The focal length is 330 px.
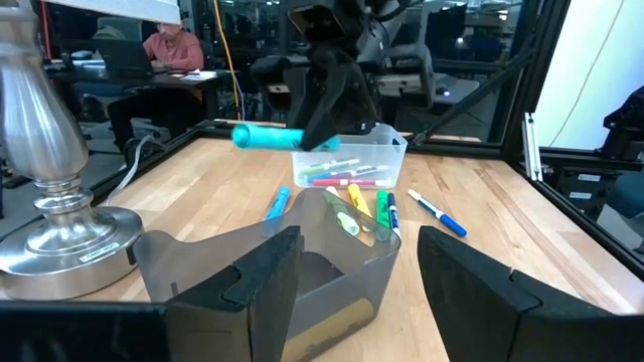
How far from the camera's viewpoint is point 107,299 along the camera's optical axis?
30.9cm

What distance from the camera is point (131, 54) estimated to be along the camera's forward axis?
1866 mm

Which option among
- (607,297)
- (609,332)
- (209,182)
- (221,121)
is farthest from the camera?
(221,121)

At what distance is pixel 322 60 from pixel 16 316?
0.294 m

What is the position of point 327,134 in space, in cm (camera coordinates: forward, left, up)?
(26.8, -0.2, 4.1)

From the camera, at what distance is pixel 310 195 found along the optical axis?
0.370 m

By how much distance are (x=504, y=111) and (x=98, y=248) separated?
782 millimetres

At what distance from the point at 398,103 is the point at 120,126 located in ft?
8.221

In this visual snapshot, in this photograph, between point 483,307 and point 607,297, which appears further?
point 607,297

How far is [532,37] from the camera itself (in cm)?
61.9

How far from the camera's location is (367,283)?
0.266 metres

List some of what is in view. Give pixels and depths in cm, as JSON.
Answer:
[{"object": "person", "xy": [172, 50], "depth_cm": 222.7}]

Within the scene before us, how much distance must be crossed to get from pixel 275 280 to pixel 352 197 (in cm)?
44.4

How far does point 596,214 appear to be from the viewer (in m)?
0.729

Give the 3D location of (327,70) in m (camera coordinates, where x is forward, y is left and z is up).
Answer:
(0.291, -0.003, 0.101)

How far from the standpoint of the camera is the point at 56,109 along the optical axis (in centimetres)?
28.0

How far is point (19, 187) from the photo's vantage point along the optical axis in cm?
215.5

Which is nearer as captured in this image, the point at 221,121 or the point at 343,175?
the point at 343,175
